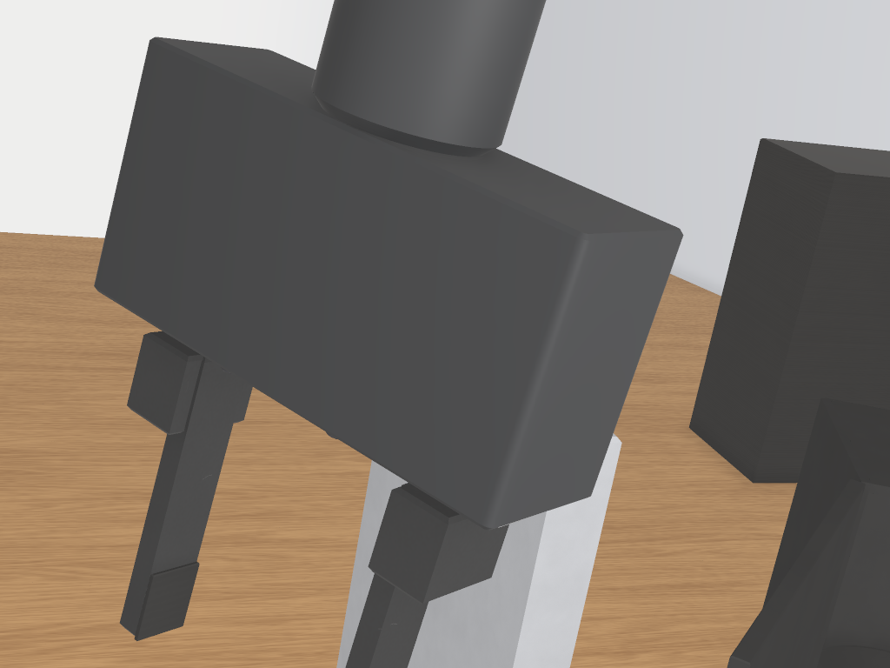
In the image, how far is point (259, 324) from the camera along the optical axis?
0.322 m

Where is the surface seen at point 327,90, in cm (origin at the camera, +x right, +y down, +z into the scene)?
(-2.5, -5.1, 30.5)

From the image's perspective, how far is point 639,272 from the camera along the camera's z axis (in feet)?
0.963

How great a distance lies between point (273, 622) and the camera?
2487 millimetres

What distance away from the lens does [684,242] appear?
4.985 m

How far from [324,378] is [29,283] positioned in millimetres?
3707

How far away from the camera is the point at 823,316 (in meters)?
3.304

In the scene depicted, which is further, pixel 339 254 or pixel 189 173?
pixel 189 173

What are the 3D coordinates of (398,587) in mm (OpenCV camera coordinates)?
(-10, 55, 315)

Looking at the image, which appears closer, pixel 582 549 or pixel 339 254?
pixel 339 254

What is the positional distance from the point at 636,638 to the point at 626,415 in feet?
3.646

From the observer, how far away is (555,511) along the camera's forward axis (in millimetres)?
1259

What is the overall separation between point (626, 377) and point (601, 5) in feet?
16.469

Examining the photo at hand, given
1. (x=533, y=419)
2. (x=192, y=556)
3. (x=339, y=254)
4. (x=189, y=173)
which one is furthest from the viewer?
(x=192, y=556)

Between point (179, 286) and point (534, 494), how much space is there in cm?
9.9

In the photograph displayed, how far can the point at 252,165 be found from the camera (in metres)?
0.320

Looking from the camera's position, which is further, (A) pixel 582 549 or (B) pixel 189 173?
(A) pixel 582 549

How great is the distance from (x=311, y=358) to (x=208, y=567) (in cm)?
238.0

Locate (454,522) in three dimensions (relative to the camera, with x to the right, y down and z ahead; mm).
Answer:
(2, 40, 307)

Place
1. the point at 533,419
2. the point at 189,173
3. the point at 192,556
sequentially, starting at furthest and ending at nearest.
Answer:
the point at 192,556, the point at 189,173, the point at 533,419

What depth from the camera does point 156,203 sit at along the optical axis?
339mm

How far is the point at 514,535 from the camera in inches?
51.74
